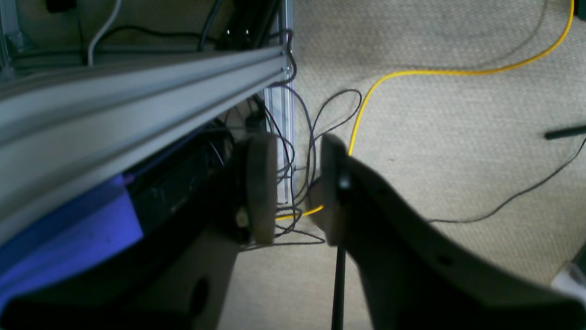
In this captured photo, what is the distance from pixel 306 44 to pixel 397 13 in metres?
0.197

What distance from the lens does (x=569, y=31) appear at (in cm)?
48.7

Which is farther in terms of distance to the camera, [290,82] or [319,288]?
[319,288]

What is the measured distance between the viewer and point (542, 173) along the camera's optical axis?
609 millimetres

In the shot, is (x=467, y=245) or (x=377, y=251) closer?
(x=377, y=251)

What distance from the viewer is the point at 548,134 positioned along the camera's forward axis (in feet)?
1.868

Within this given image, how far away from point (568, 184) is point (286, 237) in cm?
75.3

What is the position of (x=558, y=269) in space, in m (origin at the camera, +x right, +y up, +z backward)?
(0.747, -0.293, -0.711)

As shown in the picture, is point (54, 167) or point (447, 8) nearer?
point (54, 167)

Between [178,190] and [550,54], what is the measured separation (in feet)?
2.657

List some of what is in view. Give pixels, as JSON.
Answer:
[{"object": "yellow cable", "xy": [422, 72]}]

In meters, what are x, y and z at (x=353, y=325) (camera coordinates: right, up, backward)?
(0.232, -0.617, -0.999)

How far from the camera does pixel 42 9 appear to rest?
0.692 metres

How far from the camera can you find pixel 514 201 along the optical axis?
0.652 metres

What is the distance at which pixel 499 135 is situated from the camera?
594mm

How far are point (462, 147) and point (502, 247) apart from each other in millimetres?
338

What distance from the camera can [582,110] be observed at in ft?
1.761

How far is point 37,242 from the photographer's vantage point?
0.119m
